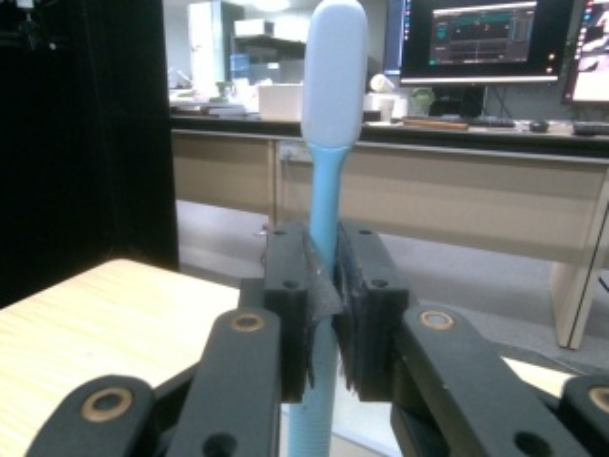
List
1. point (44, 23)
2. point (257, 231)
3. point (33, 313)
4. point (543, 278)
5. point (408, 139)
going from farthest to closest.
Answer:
point (257, 231) → point (543, 278) → point (44, 23) → point (408, 139) → point (33, 313)

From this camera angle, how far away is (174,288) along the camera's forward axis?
58.0cm

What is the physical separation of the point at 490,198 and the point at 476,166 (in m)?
0.12

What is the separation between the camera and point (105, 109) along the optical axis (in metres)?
1.37

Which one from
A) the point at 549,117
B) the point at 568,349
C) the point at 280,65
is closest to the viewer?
the point at 568,349

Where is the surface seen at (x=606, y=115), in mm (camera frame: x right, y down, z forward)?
(1052, -396, 1497)

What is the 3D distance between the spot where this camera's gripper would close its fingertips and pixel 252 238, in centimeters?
237.0

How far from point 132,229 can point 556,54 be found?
168.7cm

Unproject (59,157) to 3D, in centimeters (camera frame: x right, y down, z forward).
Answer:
(-83.9, -24.5, 136.6)

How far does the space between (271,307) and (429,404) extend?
1.23 inches

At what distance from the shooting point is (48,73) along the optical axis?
50.66 inches

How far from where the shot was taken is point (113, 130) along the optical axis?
1.42 m

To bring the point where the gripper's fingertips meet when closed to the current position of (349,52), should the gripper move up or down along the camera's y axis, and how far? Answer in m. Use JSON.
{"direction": "up", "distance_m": 0.043}

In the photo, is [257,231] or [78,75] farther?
[257,231]

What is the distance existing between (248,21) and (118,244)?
132.76 inches

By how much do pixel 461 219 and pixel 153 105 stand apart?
1129 millimetres

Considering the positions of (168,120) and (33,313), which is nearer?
(33,313)

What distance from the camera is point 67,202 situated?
1.42 metres

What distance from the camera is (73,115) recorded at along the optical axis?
137.9cm

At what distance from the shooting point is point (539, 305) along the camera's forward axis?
1.79 metres

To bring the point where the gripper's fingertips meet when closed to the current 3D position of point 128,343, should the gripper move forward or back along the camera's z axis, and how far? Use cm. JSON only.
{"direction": "forward", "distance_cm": 34.7}

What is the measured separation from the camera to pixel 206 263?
7.043 feet

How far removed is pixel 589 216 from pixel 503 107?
718mm

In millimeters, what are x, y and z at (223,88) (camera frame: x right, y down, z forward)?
(-396, -682, 1997)

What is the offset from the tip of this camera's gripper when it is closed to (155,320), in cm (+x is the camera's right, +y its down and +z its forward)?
(-18.9, 10.9, 39.2)

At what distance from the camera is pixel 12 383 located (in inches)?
15.45

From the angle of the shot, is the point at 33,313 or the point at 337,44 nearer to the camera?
the point at 337,44
